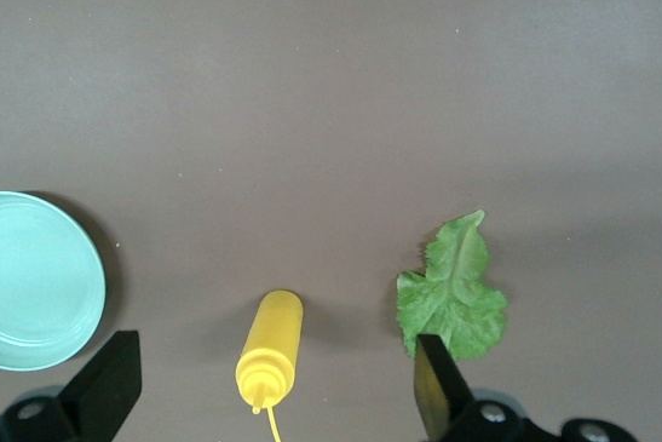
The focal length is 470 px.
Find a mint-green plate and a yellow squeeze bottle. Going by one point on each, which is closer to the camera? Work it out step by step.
Mint-green plate: pixel (12, 271), depth ≈ 51.1 cm
Yellow squeeze bottle: pixel (265, 372), depth ≈ 36.1 cm
Compare the depths: 36.1 < 51.1
Answer: yellow squeeze bottle
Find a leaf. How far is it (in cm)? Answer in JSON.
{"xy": [445, 302], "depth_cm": 48.6}
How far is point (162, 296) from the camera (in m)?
0.513
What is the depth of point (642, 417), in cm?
50.8
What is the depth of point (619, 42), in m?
0.455
